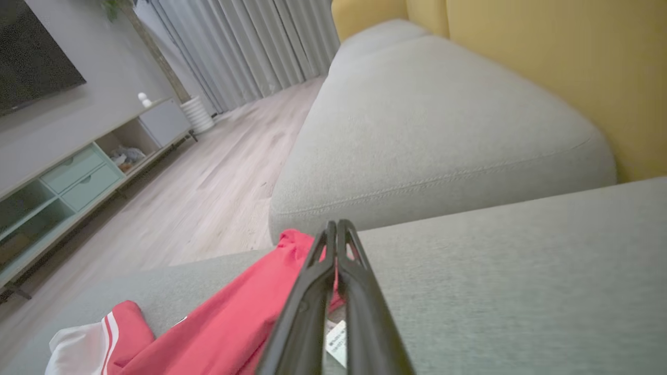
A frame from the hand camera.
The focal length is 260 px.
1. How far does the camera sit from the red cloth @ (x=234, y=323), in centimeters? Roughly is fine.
around 21 centimeters
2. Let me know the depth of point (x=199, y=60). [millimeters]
around 3339 millimeters
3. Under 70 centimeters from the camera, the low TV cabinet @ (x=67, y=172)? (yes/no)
no
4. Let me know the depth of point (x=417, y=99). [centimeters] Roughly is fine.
around 55 centimeters
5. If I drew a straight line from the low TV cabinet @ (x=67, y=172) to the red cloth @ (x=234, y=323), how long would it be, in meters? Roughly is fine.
around 2.17 meters
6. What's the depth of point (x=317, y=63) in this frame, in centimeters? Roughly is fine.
around 328 centimeters
